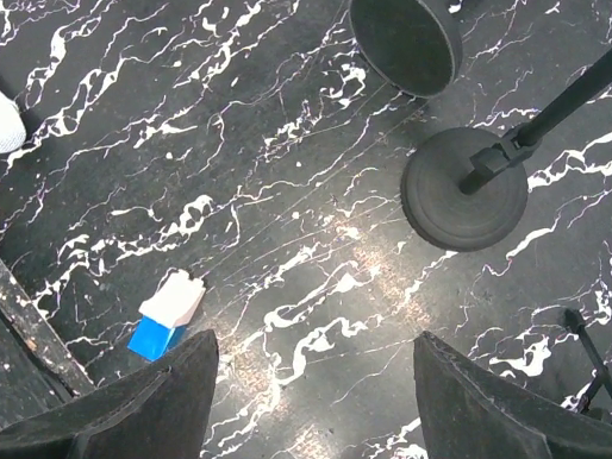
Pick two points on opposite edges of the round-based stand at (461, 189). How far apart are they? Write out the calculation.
Real size ≈ 11.2 cm
Edge pixels: (424, 144), (502, 238)
Size in the image = √((502 - 424)² + (238 - 144)²) = 122 px
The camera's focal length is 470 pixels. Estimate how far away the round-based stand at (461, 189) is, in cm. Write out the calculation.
Distance from the camera = focal length × real size / size in the image = 470 × 11.2 / 122 = 43.1 cm
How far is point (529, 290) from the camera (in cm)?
43.5
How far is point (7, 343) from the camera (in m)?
0.46
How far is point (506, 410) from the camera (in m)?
0.08
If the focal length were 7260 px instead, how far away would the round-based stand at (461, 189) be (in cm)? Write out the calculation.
Distance from the camera = focal length × real size / size in the image = 7260 × 11.2 / 122 = 666.5 cm
